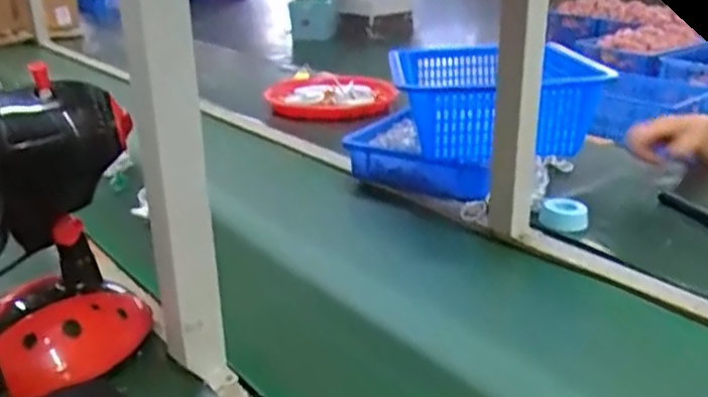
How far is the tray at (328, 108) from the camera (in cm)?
148.6
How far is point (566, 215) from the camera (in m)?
0.862
